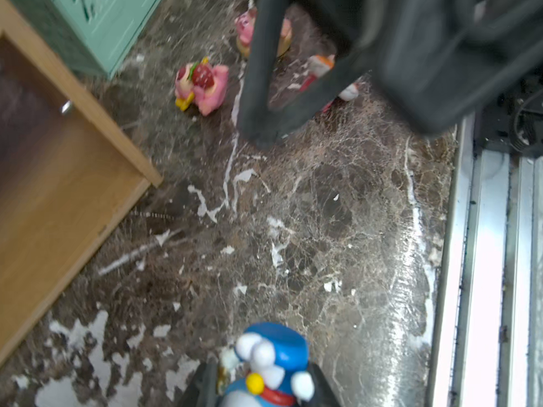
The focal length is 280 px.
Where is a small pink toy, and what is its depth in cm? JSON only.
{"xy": [201, 81], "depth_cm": 26.5}
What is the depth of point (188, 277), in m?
0.250
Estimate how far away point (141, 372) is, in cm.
23.0
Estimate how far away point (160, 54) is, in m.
0.341
